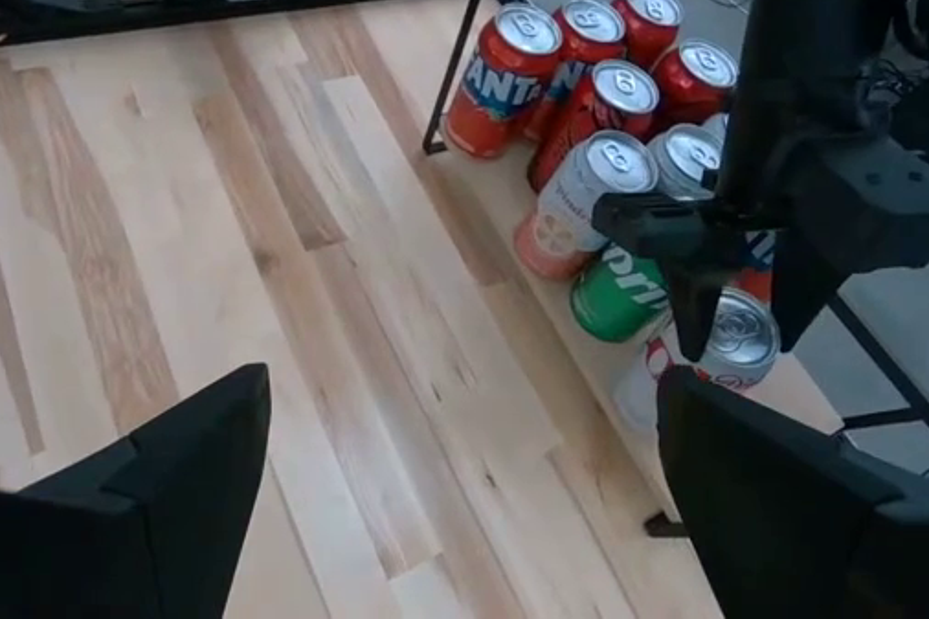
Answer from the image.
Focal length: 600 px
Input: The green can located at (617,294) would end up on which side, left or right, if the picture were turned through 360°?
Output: right
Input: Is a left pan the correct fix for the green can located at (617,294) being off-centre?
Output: no
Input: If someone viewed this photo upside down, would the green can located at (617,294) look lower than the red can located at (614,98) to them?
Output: no
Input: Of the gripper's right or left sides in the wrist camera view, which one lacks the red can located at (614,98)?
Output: left
